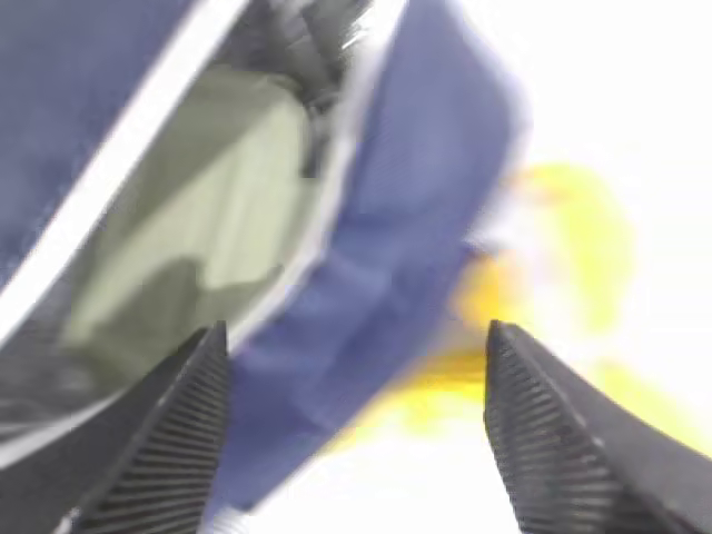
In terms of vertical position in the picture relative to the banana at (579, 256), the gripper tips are further down.
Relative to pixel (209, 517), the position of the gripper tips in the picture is higher.
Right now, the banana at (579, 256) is 12.2 centimeters from the gripper tips.
